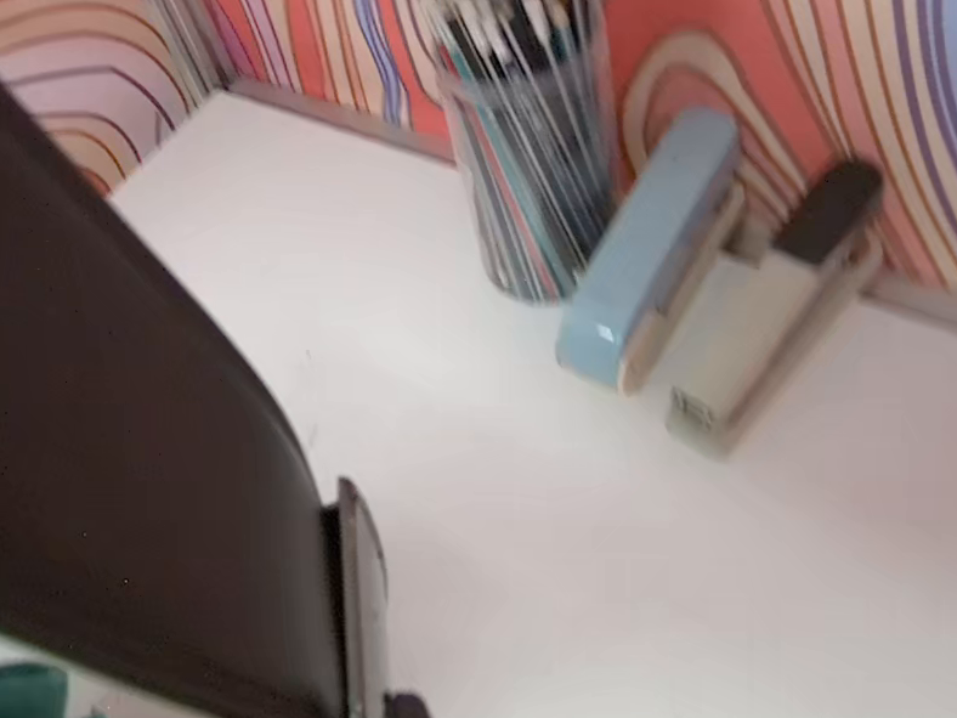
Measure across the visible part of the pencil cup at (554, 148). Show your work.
Real size ≈ 8.1 cm
Edge pixels: (460, 169), (614, 136)
Apparent size = sqrt((614 - 460)^2 + (169 - 136)^2) = 157 px
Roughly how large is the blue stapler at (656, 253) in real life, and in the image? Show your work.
Real size ≈ 15.1 cm
Edge pixels: (584, 376), (733, 122)
Apparent size = sqrt((733 - 584)^2 + (376 - 122)^2) = 294 px
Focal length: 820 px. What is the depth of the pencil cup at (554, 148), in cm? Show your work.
Distance from the camera = focal length * real size / apparent size = 820 * 8.1 / 157 = 42.3 cm
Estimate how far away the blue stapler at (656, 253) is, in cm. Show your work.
Distance from the camera = focal length * real size / apparent size = 820 * 15.1 / 294 = 42.1 cm
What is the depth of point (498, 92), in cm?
38.8
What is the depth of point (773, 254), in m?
0.40
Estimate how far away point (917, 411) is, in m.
0.38
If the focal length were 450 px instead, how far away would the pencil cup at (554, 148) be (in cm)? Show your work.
Distance from the camera = focal length * real size / apparent size = 450 * 8.1 / 157 = 23.2 cm
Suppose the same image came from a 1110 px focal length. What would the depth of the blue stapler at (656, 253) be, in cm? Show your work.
Distance from the camera = focal length * real size / apparent size = 1110 * 15.1 / 294 = 57.0 cm
